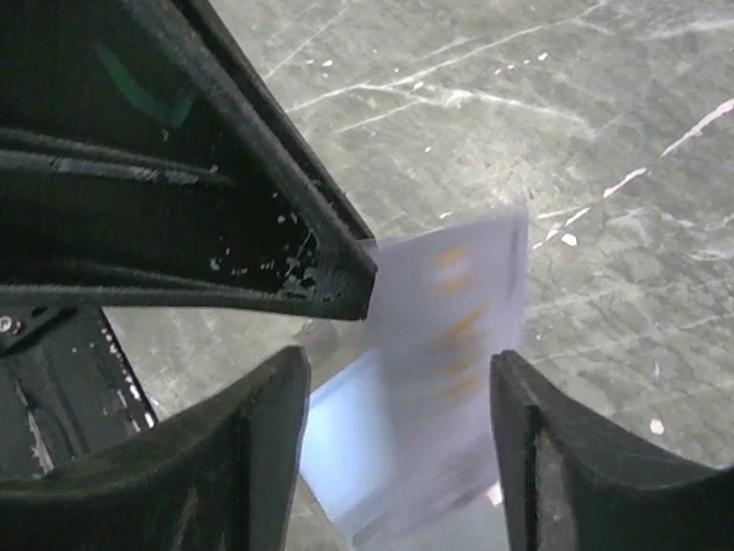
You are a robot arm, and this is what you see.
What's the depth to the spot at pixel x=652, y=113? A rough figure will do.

0.35 m

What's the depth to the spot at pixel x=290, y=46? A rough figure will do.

0.43 m

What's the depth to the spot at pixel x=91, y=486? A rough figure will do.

0.07 m

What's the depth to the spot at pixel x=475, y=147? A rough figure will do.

0.37 m

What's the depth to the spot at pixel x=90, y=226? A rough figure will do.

0.10 m

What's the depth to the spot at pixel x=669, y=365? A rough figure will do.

0.30 m

